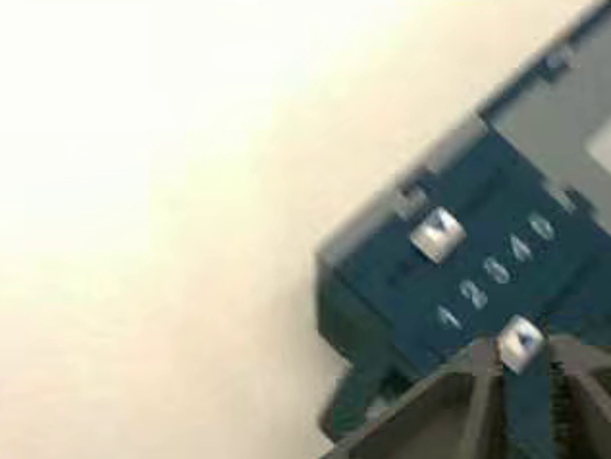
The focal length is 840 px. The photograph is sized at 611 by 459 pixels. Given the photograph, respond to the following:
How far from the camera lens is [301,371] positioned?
430mm

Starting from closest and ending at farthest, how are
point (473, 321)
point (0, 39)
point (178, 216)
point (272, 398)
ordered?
point (473, 321) < point (272, 398) < point (178, 216) < point (0, 39)

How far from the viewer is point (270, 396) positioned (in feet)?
1.396

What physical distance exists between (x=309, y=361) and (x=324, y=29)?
0.198m

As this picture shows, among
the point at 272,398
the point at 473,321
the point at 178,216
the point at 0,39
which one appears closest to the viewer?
the point at 473,321

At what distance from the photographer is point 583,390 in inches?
4.22

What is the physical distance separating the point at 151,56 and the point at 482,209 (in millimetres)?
227

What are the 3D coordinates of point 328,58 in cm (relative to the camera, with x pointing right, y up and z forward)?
(1.5, 10.0, 49.3)

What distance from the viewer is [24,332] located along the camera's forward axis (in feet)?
1.451

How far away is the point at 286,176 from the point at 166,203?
0.209 feet

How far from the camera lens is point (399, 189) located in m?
0.368

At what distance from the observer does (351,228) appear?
0.362m

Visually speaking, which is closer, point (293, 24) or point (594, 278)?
point (594, 278)

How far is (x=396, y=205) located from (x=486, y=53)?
6.83 inches

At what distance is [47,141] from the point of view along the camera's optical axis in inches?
18.84

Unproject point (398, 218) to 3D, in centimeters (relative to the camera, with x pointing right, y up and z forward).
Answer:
(4.1, 0.5, 36.3)

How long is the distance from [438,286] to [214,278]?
14.0cm

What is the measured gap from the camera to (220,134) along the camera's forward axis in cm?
47.7

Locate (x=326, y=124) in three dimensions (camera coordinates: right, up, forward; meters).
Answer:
(0.014, 0.059, 0.478)

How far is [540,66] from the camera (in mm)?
390

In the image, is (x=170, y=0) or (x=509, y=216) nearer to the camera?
(x=509, y=216)

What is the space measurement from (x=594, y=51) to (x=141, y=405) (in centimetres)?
28.1

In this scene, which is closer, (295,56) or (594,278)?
(594,278)
